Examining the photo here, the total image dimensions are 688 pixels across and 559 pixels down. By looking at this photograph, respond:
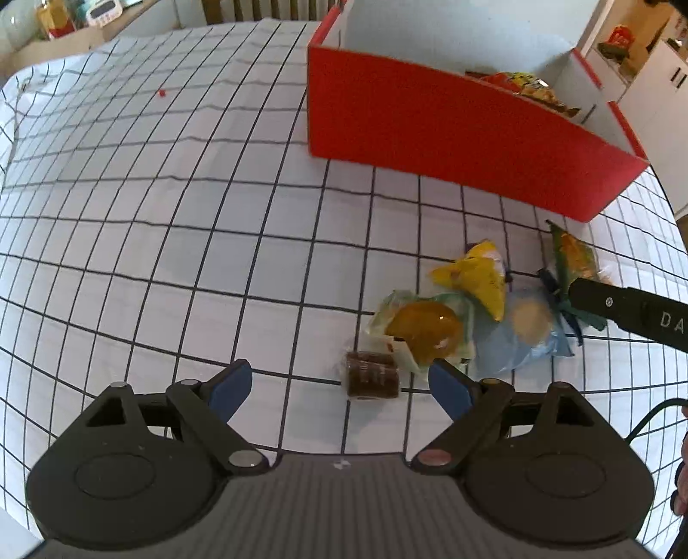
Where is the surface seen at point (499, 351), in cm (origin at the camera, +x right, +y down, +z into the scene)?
(10.8, 4.4, 19.7)

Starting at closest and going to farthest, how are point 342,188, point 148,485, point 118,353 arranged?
point 148,485
point 118,353
point 342,188

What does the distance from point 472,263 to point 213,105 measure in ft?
0.950

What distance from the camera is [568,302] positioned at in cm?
18.1

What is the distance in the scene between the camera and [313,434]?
0.180 metres

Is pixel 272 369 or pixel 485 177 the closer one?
pixel 272 369

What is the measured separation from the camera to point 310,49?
155 millimetres

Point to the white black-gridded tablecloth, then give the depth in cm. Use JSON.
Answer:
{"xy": [172, 215], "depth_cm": 22.8}

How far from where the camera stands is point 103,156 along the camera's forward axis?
0.251 metres

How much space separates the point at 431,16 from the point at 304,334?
0.363 m

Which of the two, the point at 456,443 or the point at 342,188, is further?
the point at 342,188

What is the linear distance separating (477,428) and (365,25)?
399mm

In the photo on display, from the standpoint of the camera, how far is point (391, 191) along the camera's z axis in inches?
9.69

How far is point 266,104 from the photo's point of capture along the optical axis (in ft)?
0.916

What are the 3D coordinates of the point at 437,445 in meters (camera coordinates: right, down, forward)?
(0.022, 0.035, 0.063)

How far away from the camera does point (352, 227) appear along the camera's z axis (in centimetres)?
23.2

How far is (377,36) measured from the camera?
0.967ft

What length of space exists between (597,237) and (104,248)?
463mm
